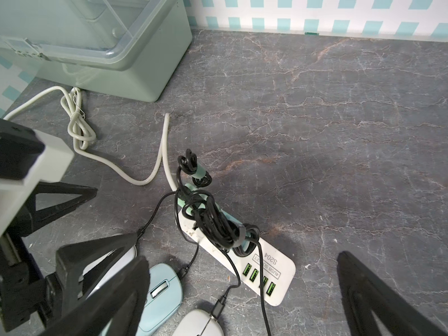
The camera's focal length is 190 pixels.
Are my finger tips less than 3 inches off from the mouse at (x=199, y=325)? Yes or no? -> no
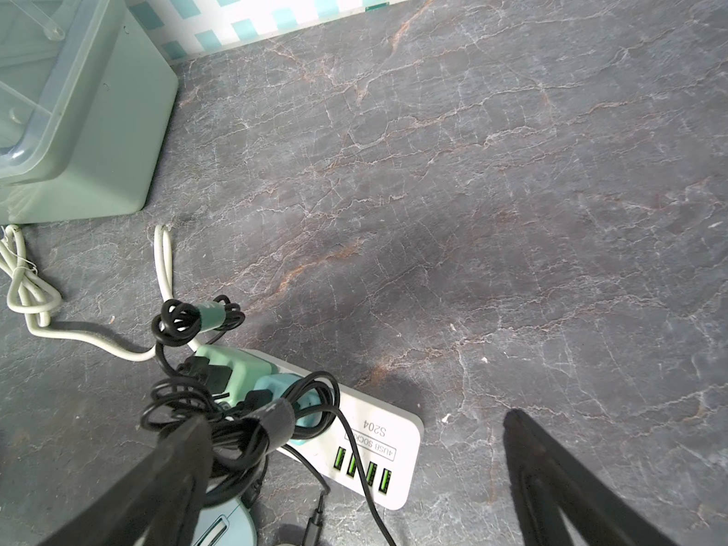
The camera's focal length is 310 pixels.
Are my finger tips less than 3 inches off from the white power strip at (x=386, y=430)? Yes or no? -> no
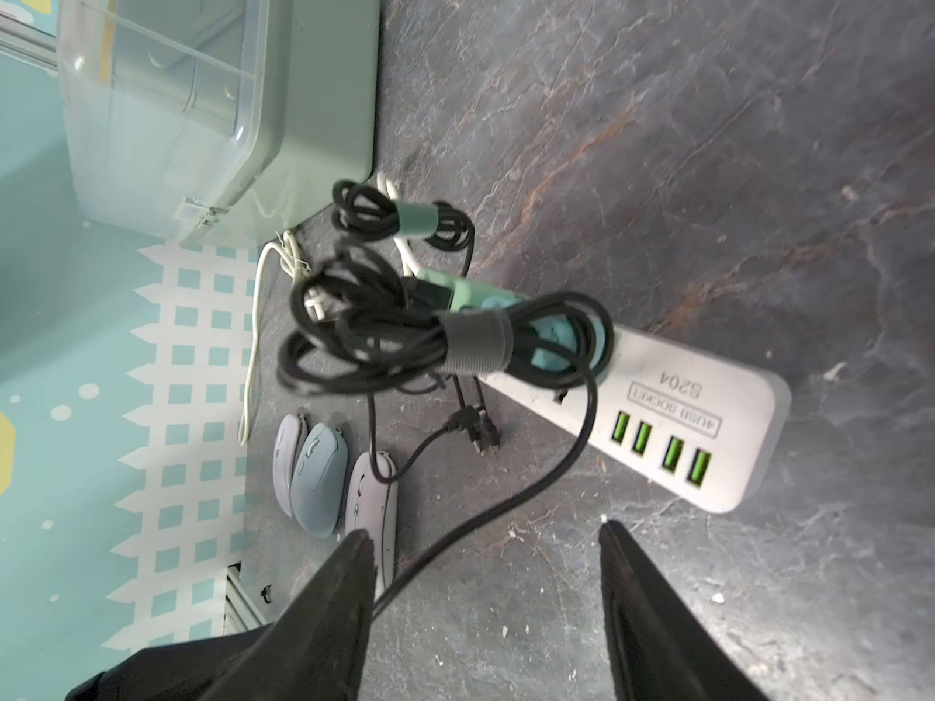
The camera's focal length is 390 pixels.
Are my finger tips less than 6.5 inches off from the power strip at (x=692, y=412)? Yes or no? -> yes
